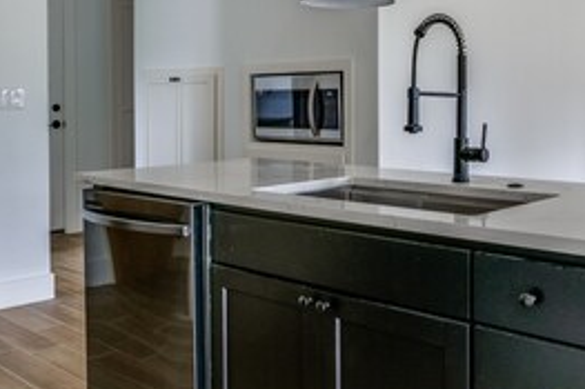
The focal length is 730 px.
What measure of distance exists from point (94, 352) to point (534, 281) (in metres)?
1.67

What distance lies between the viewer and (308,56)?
3.93 meters

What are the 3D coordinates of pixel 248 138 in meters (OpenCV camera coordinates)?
(-0.25, -0.34, 4.39)

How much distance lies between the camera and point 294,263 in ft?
6.26

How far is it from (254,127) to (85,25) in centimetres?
239

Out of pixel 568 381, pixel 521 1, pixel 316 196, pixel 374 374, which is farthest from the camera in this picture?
pixel 521 1

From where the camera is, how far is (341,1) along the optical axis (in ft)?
9.25

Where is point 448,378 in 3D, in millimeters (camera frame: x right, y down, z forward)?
(340, 392, 1581)

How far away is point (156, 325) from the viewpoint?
2.31 metres

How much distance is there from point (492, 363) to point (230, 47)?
326 cm

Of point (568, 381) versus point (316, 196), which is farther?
point (316, 196)

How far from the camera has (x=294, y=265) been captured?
6.26 feet

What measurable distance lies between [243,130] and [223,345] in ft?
7.79

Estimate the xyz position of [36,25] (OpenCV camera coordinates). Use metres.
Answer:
(-1.37, -0.93, 4.07)

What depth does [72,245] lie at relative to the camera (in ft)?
18.5

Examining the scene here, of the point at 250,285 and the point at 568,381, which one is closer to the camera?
the point at 568,381

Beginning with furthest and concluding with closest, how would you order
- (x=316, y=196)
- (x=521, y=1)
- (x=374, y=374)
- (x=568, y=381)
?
(x=521, y=1) > (x=316, y=196) > (x=374, y=374) > (x=568, y=381)

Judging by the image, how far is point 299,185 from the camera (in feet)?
7.41

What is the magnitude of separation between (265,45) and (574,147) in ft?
7.95

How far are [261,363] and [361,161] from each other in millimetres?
1916

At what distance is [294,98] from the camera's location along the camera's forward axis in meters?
4.05

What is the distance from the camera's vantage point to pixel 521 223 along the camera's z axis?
1.50m
